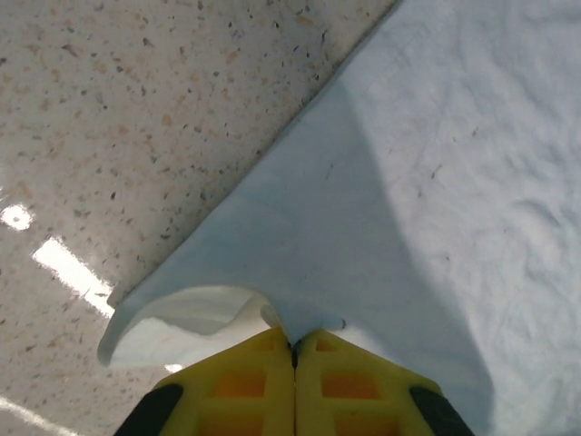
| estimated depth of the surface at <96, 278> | 160 millimetres |
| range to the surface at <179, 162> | 151 millimetres |
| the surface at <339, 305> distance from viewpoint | 217 millimetres |
